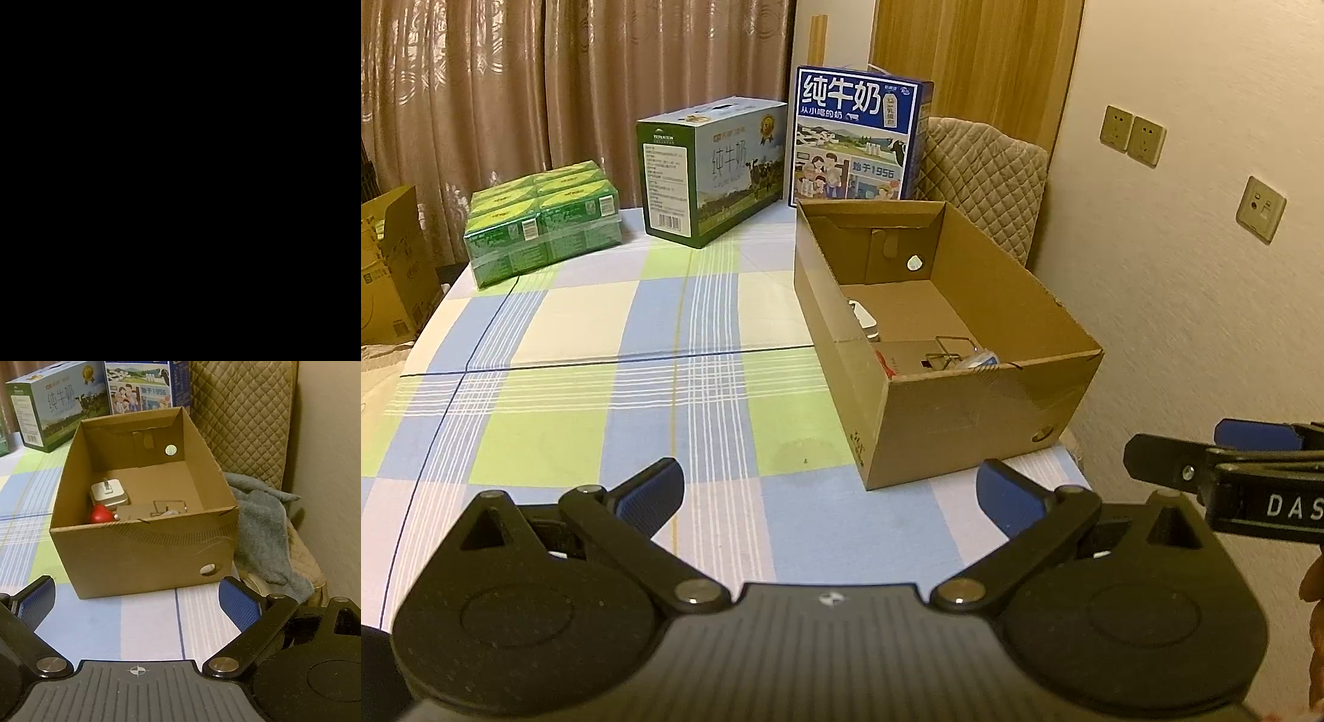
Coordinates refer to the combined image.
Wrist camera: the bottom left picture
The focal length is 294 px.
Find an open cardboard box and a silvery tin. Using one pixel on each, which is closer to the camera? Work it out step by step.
Open cardboard box: at (146, 552), depth ≈ 33.0 cm
Silvery tin: at (109, 494), depth ≈ 51.6 cm
Depths: 33.0 < 51.6
Closer to the camera: open cardboard box
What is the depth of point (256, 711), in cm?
4.2
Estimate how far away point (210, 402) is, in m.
0.806
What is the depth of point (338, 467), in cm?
71.3
